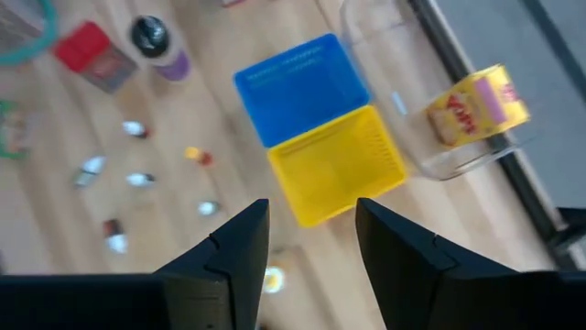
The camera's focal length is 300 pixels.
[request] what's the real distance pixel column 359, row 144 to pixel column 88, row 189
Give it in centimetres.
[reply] 40.7
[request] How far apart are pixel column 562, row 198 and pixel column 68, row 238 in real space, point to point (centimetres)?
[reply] 172.2
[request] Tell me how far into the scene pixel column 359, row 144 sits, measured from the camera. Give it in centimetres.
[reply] 44.3
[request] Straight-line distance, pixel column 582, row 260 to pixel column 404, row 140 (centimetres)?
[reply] 28.8
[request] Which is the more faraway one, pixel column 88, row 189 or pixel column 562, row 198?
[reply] pixel column 562, row 198
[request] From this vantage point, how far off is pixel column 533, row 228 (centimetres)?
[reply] 42.8
